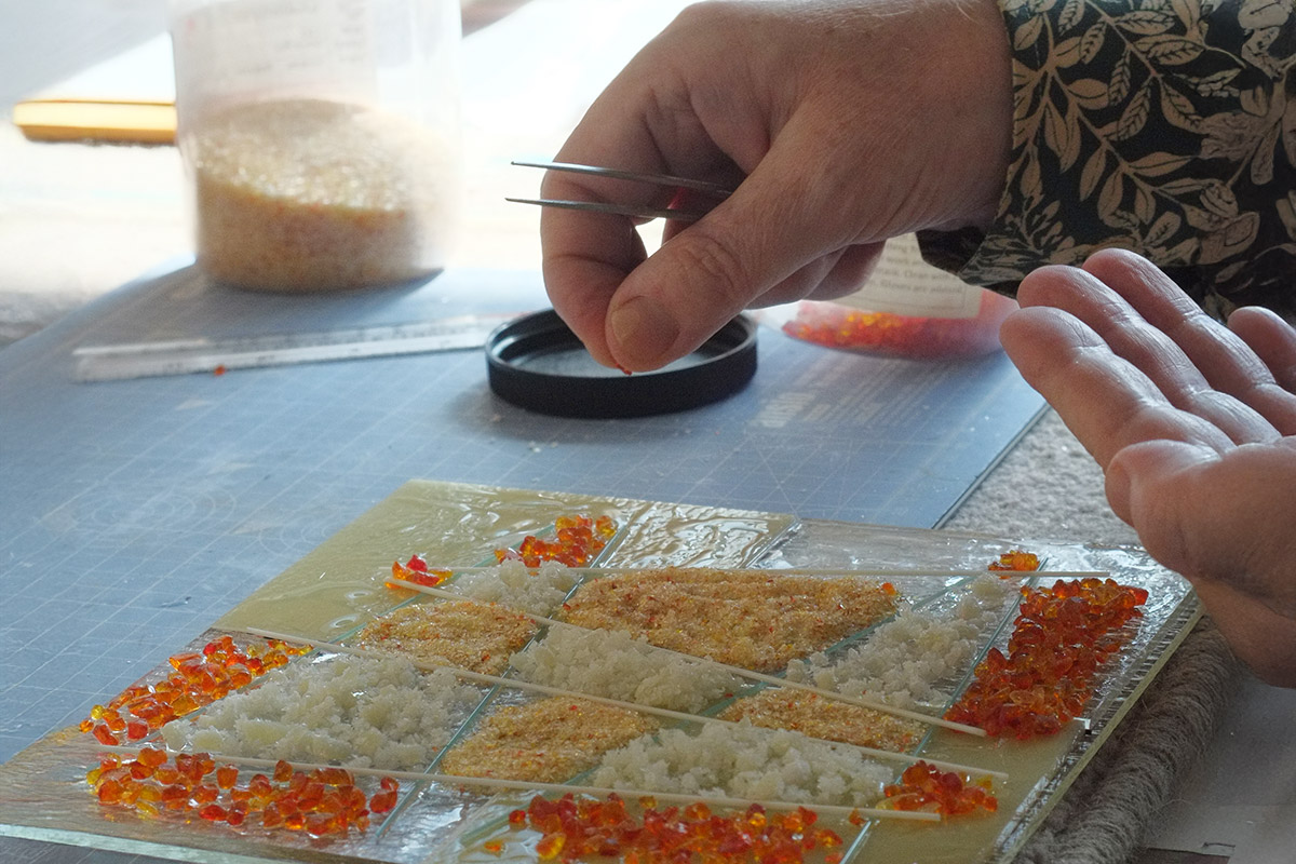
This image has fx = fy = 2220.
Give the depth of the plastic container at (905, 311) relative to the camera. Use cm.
80.2 cm

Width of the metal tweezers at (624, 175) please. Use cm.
1.2 cm

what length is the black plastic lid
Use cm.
9.2 cm

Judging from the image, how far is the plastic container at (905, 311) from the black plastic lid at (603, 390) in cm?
12.2 cm

